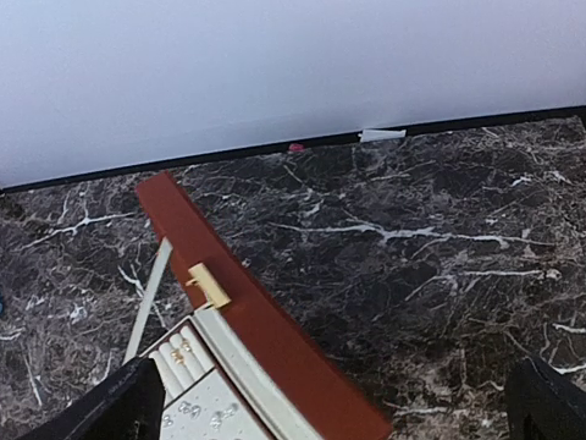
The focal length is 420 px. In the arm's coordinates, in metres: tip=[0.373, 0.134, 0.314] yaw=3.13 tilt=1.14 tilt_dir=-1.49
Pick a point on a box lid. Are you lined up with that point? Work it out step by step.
Box lid: at (259, 333)
Where the gripper would land if it went straight down: (377, 421)
Gap right in the image: about -0.058 m
Gap up in the image: about 0.045 m
Image right, in the arm's axes = (cos(yaw), sin(yaw)) = (cos(3.13), sin(3.13)) = (-1.000, 0.012)
Image up, in the arm's axes = (-sin(yaw), cos(yaw)) = (-0.012, -1.000)
Move = gap right * image right + gap up * image up = -0.058 * (-1.000, 0.012) + 0.045 * (-0.012, -1.000) = (0.057, -0.046) m
Goal = tip + move = (0.373, 0.134) + (0.057, -0.046) = (0.430, 0.088) m
Distance to move = sqrt(0.057^2 + (-0.046)^2) = 0.073 m
Lined up (within 0.02 m)? 0.073 >= 0.02, so no
